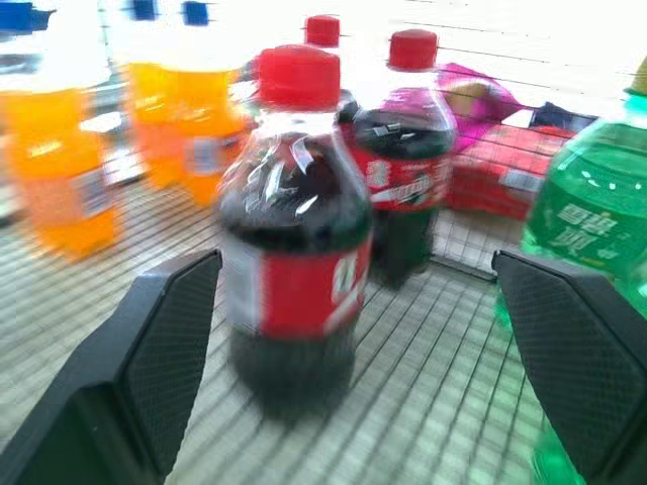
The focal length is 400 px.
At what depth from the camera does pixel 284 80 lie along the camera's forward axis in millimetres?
141

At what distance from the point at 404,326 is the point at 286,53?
186 mm

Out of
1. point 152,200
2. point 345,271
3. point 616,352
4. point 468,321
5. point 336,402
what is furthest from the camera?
point 152,200

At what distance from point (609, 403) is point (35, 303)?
0.305 metres

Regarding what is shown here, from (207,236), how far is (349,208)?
0.217 m

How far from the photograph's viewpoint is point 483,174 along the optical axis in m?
0.386

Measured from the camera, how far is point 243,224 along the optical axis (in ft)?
0.498

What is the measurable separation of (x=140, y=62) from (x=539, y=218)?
320 mm

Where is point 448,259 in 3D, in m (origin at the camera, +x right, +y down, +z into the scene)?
(0.106, 0.015, 0.326)

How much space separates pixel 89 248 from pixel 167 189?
0.136 meters

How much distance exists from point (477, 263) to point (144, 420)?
1.001 ft

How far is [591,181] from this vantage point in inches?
7.66

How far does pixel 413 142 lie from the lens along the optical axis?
23.1 centimetres

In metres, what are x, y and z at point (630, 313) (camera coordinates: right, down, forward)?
(0.054, 0.013, 0.068)

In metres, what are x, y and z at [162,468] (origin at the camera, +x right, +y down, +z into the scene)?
(-0.027, 0.039, 0.067)

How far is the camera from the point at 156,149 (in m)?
0.358

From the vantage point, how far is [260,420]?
0.649 feet

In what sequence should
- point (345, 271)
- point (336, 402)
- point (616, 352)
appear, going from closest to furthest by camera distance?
point (616, 352) → point (345, 271) → point (336, 402)

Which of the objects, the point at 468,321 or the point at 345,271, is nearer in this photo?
the point at 345,271

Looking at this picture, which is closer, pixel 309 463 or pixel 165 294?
pixel 165 294

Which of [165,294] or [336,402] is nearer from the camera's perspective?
[165,294]

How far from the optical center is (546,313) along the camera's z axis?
80mm

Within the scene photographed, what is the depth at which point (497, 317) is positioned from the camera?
26.8 centimetres
